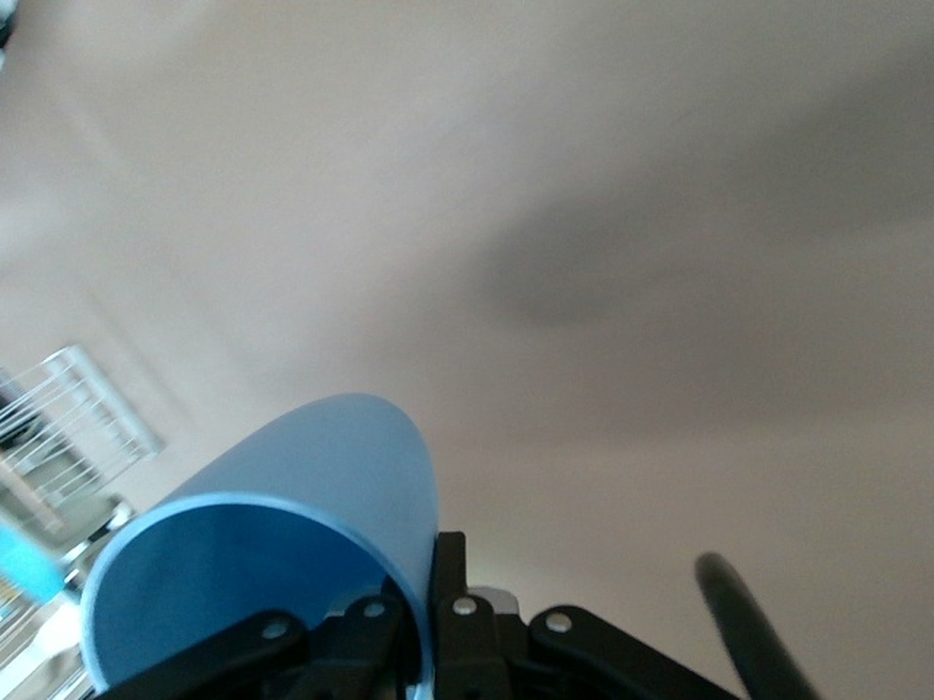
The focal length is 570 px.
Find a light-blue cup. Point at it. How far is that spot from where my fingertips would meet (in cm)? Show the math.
Where the fingertips would meet: at (433, 557), depth: about 16.4 cm
Light-blue cup: at (318, 509), depth: about 11.2 cm
Ahead = object depth - fingertip depth = 11.2 - 16.4 = -5.2 cm
Right of the fingertips: about -1.9 cm
Down from the fingertips: about -2.8 cm
Distance = sqrt(ahead^2 + right^2 + down^2) = sqrt((-5.2)^2 + (-1.9)^2 + (-2.8)^2) = 6.2 cm
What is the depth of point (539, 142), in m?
0.342
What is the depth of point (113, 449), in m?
1.061
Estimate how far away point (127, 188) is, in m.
0.591
